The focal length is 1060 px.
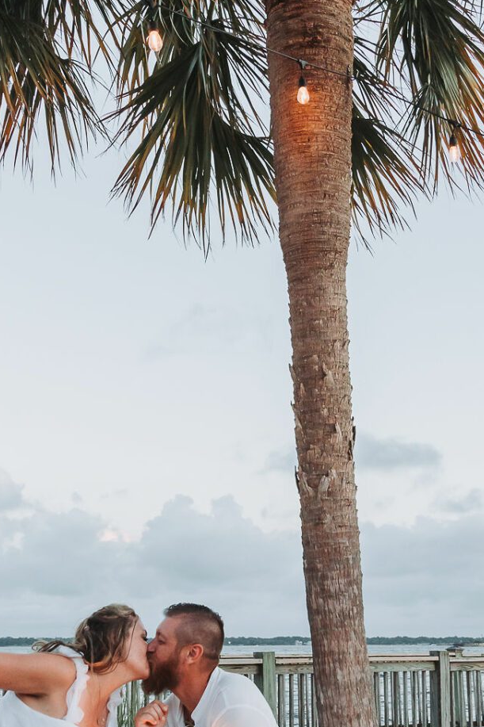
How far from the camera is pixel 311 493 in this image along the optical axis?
17.1ft

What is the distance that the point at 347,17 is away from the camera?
5.82m

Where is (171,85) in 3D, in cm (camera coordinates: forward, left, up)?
(731, 47, 187)

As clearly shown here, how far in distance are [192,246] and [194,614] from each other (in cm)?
492

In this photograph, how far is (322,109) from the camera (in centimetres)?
558

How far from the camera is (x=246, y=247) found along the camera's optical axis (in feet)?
27.1

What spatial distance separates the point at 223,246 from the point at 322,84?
257cm

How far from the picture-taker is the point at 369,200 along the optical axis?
792cm

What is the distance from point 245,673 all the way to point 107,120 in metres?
4.45

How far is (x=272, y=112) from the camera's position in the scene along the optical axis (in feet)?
18.9

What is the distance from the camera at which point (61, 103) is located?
6951 millimetres

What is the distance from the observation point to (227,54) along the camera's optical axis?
7228mm

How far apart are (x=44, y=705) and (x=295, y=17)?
3940 millimetres

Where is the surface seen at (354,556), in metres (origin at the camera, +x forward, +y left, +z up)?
(5.19, -0.56, -0.96)

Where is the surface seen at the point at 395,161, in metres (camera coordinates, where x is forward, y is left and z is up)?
(7.73, -1.12, 1.46)

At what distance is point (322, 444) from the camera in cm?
525
